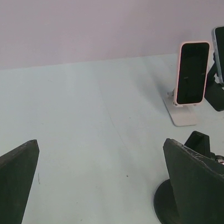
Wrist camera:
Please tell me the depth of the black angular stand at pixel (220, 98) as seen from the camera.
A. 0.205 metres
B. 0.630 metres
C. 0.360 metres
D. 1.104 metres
B
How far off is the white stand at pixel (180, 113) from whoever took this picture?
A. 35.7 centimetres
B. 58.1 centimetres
B
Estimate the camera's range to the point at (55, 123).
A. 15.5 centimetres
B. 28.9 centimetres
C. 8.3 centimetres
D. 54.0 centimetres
D
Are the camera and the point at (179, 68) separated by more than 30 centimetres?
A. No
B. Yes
B
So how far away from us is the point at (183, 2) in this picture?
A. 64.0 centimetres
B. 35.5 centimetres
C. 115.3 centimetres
A
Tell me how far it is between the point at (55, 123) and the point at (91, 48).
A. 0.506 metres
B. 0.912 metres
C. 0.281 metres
C
